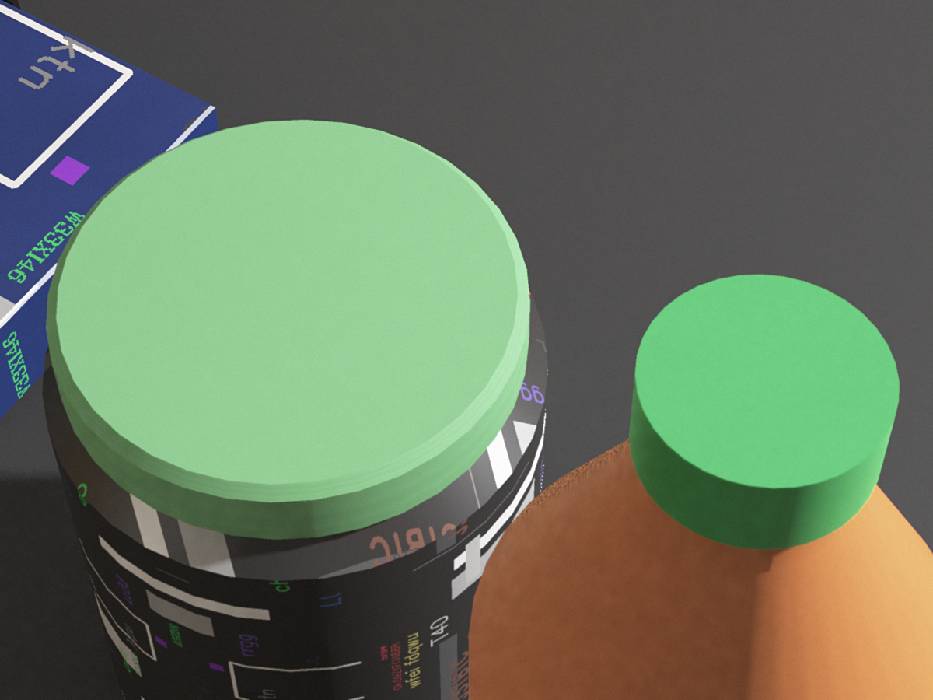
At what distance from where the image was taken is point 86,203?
1.628 feet

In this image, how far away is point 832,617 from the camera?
0.264 metres

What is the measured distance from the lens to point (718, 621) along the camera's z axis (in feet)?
0.859

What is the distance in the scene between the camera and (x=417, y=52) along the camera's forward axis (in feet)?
1.846

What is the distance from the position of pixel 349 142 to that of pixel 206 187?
0.026 meters

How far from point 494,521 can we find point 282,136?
0.253 feet

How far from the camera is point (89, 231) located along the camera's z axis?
370 mm

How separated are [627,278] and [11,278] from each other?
14.3 centimetres

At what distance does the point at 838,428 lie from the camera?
0.245 m

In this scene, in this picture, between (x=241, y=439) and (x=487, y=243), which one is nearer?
(x=241, y=439)

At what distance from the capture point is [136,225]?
37.0 centimetres

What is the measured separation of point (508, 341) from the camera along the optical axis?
355 millimetres

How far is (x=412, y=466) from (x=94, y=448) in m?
0.053

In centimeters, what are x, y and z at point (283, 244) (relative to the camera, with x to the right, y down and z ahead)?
(-3.1, -1.8, 36.8)

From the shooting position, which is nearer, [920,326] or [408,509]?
[408,509]

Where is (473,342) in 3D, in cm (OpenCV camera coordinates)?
(0.1, -0.1, 35.5)

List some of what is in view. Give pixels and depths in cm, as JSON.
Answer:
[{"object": "jar", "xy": [293, 413], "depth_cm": 34.7}]

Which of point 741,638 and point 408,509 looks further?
point 408,509
